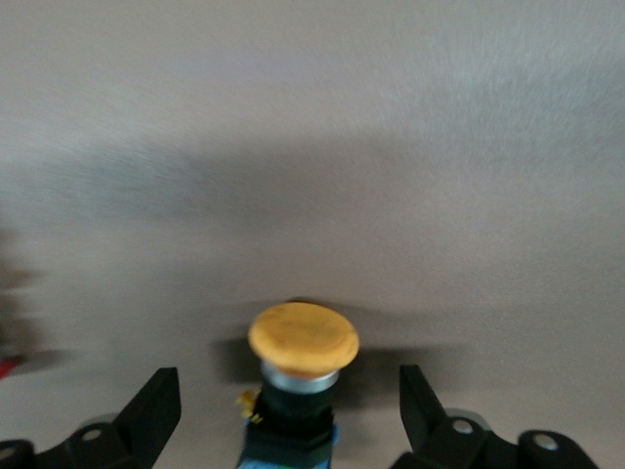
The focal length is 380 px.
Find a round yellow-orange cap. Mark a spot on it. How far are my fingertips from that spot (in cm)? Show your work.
Where the fingertips would meet: at (289, 373), depth ~ 16.4 cm
Round yellow-orange cap: at (305, 339), depth ~ 13.0 cm
Forward = object depth - fingertip depth = 13.0 - 16.4 = -3.4 cm
Right of the fingertips ~ 0.7 cm
Down from the fingertips ~ -2.4 cm
Total distance = sqrt(forward**2 + right**2 + down**2) = sqrt((-3.4)**2 + 0.7**2 + (-2.4)**2) = 4.2 cm
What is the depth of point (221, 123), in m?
0.142
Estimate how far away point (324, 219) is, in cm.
14.7
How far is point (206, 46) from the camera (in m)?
0.136
